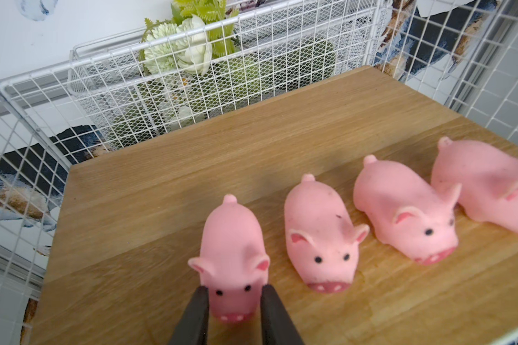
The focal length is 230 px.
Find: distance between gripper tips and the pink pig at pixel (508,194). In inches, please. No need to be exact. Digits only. 5
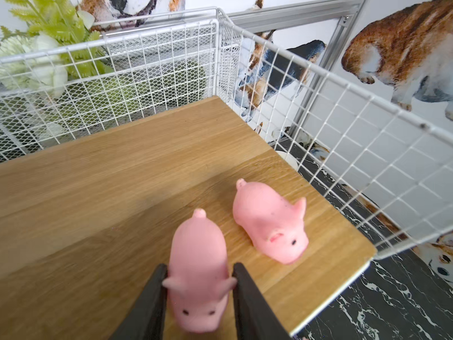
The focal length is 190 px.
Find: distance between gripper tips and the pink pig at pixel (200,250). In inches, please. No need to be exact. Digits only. 1
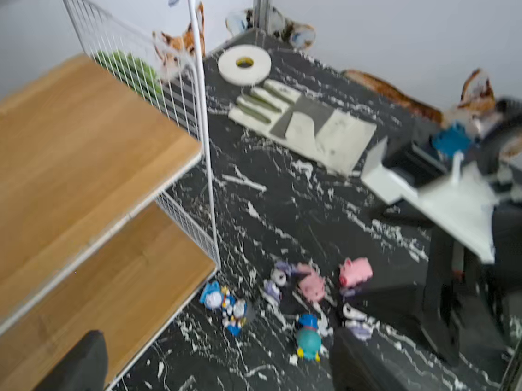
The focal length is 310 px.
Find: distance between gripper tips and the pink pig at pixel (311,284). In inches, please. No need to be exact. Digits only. 14
